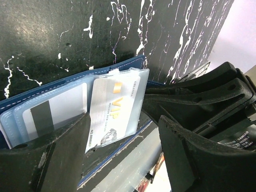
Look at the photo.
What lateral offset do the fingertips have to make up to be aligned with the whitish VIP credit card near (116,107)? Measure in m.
0.008 meters to the left

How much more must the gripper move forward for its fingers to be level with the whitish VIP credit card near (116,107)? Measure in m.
about 0.018 meters

